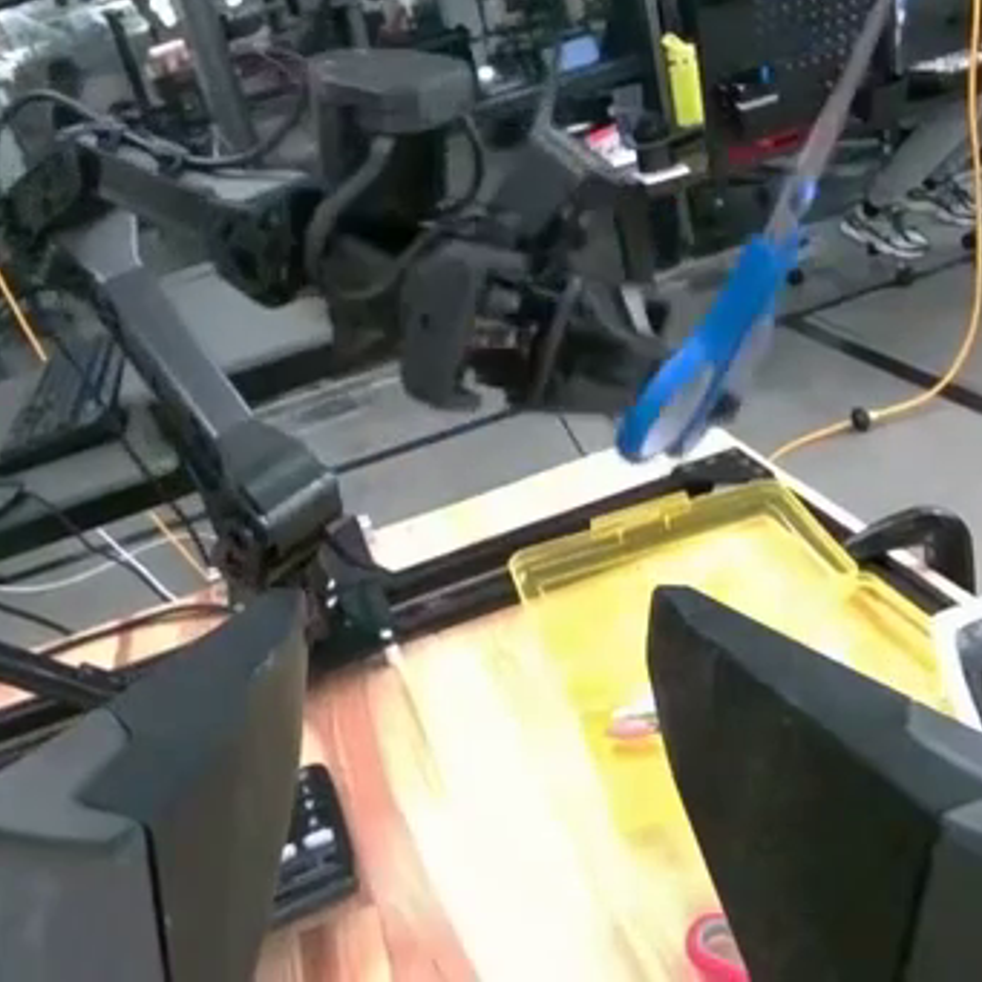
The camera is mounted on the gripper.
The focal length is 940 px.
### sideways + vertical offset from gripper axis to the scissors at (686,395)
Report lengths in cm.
You'd move 9.6 cm to the right and 4.4 cm down.

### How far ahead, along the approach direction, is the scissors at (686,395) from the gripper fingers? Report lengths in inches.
Close to 9.5 in.

